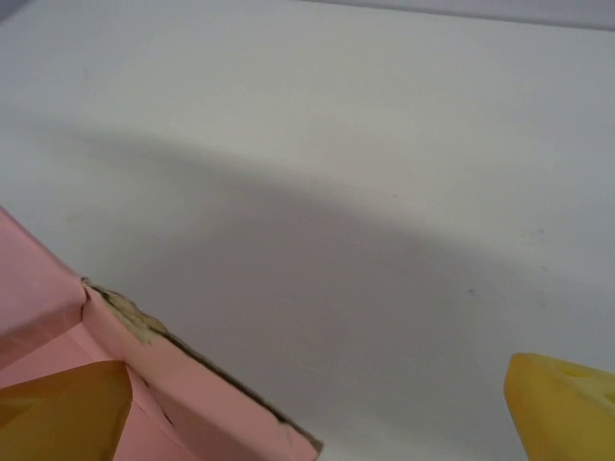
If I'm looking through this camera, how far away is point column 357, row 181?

around 31.1 cm

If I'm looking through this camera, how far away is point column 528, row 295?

around 24.6 cm

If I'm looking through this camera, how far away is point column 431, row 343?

around 23.8 cm

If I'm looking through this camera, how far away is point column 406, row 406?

around 22.1 cm

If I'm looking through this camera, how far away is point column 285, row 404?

around 22.9 cm

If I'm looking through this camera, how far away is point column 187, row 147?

around 35.6 cm

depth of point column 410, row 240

around 27.7 cm

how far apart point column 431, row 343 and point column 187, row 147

around 27.2 cm

